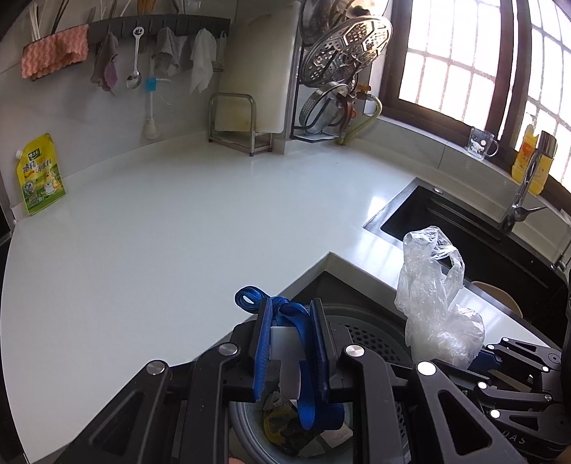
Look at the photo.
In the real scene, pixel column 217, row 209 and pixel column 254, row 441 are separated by thirty-four centimetres, point to point.
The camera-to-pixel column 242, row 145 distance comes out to sixty-three centimetres.
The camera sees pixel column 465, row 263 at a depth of fifty-eight centimetres.
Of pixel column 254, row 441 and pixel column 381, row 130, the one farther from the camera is pixel column 381, row 130.
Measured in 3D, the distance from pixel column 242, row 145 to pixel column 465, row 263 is seventy-six centimetres.
